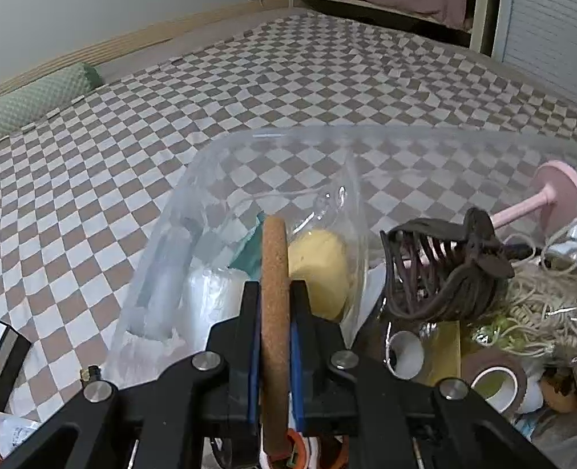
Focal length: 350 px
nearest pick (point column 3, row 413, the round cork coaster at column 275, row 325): round cork coaster at column 275, row 325
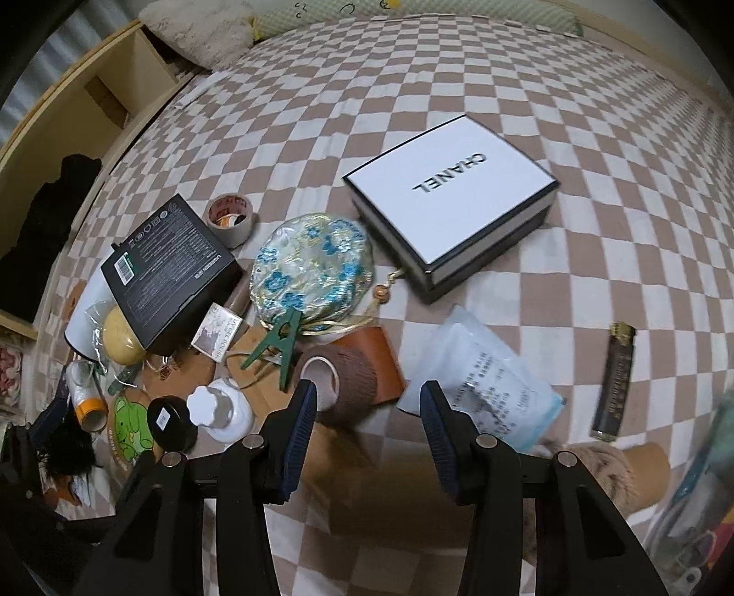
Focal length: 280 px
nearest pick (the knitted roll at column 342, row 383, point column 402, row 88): knitted roll at column 342, row 383
